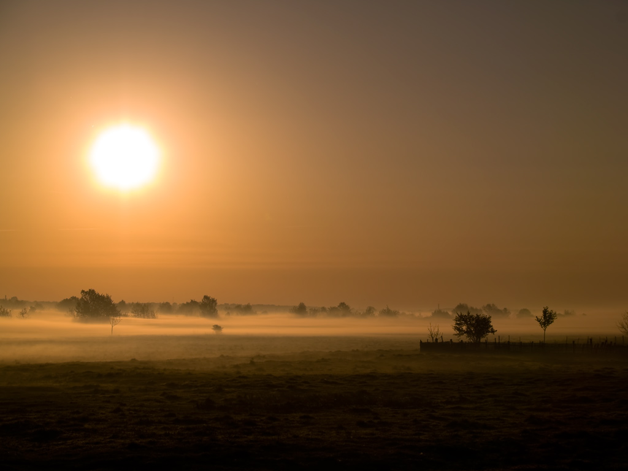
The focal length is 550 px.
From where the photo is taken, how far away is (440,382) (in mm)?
43719

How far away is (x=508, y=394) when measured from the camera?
37.9 metres

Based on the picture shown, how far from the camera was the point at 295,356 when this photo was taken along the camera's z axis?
75.4 metres

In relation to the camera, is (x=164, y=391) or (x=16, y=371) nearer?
(x=164, y=391)

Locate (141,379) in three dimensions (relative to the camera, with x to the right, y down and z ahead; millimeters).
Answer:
(-14562, 12225, 46406)

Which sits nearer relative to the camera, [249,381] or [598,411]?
[598,411]

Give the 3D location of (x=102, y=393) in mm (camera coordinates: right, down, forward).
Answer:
(-14928, 11126, 38625)

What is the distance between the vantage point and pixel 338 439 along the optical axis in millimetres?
25156

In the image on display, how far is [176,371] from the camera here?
176 ft

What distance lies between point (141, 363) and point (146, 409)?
1323 inches

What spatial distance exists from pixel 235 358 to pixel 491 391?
41.1m

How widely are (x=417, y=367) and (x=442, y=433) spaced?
32.0 meters

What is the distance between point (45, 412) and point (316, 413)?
600 inches

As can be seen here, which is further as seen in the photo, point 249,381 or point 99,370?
point 99,370

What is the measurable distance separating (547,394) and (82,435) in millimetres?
29850

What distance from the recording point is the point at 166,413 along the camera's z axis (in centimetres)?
3108

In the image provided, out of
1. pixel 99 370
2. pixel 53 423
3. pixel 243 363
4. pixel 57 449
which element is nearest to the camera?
pixel 57 449

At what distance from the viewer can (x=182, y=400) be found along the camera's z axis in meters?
36.1

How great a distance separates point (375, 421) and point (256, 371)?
1053 inches

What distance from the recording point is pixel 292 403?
3466cm

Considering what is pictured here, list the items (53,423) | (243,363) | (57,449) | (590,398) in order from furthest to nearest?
(243,363) → (590,398) → (53,423) → (57,449)

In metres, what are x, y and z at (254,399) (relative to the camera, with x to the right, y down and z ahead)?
(-3.89, 10.68, 35.69)

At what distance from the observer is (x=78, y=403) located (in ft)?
112
